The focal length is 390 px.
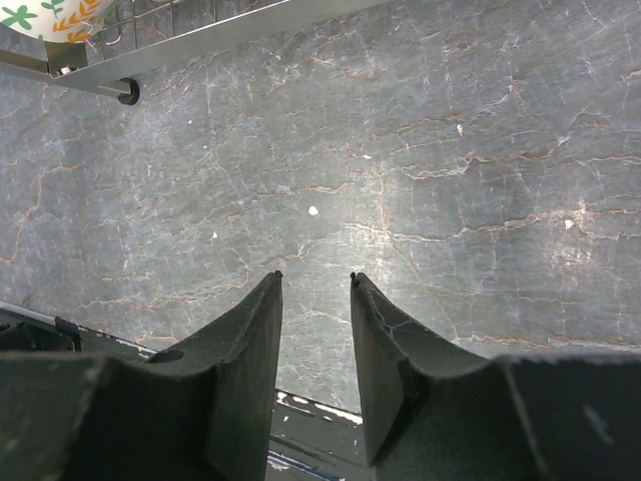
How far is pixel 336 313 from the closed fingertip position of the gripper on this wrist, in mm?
141

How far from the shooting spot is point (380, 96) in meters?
0.247

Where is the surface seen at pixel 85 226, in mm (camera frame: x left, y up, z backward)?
(252, 16, -416)

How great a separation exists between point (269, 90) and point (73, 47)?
14.3 cm

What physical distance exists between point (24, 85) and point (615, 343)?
22.94 inches

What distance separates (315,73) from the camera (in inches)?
10.44

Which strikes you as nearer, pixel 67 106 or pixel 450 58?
pixel 450 58

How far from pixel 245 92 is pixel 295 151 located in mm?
63

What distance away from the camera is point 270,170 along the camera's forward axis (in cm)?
29.4

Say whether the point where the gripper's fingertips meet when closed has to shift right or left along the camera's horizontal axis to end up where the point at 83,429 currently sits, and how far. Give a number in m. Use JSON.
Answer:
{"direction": "left", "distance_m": 0.017}

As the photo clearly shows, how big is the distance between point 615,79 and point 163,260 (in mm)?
353

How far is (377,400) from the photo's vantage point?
0.084m

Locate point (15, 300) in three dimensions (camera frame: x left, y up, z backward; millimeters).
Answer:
(406, -78, -514)

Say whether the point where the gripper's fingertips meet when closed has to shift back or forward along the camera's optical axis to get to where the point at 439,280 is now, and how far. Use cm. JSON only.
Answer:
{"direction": "forward", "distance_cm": 9.7}

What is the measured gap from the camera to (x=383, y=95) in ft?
0.807

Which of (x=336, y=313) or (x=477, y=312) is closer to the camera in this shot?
(x=477, y=312)

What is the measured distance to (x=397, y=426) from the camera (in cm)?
6.5

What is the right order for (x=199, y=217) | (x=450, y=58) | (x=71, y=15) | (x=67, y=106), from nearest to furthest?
(x=450, y=58), (x=71, y=15), (x=199, y=217), (x=67, y=106)

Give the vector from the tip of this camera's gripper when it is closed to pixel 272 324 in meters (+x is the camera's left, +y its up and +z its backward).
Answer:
(0.012, -0.007, 0.037)

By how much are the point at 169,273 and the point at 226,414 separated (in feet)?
1.081

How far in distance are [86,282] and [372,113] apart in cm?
36.6

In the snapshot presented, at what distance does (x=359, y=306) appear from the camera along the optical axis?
0.381ft

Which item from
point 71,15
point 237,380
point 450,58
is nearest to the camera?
point 237,380

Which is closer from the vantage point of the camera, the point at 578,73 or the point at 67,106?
the point at 578,73

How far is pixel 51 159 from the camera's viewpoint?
1.405ft

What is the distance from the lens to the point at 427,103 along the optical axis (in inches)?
9.23

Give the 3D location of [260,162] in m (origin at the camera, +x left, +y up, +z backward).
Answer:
(0.045, 0.060, -0.297)
